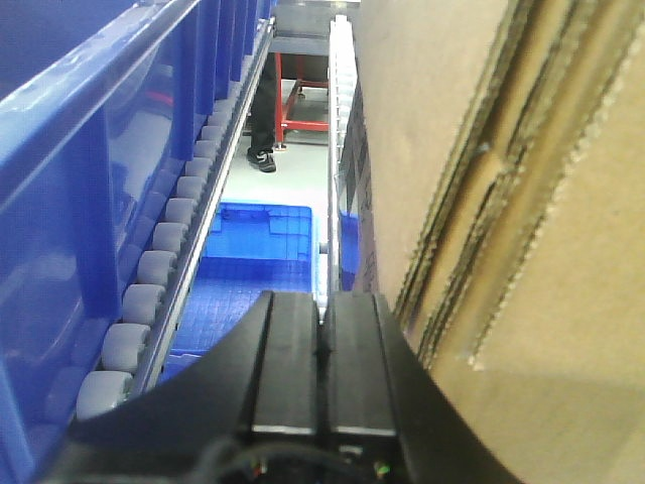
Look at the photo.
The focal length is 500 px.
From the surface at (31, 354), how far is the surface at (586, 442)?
Approximately 20.9 cm.
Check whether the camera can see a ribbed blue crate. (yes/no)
Yes
